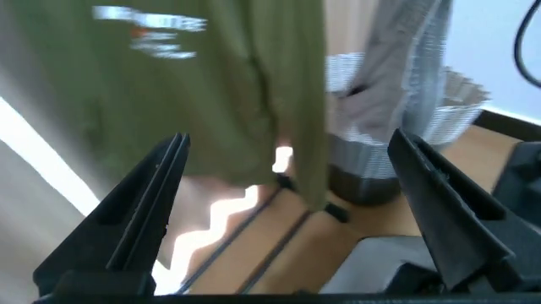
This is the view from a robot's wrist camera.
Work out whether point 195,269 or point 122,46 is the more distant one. Point 195,269 is farther.
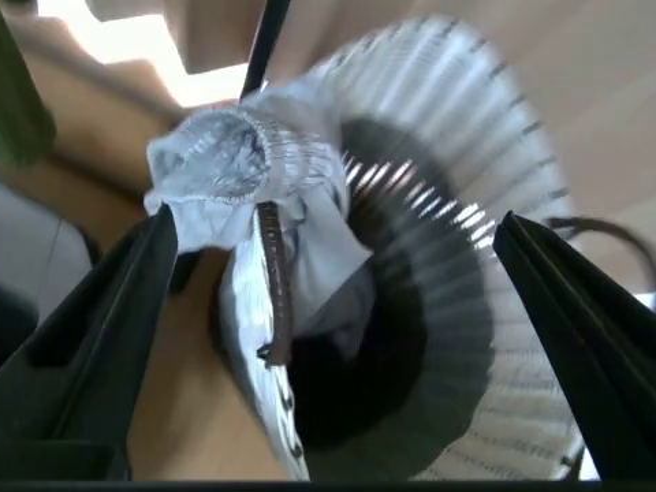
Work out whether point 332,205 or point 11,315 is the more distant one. Point 11,315 is farther.
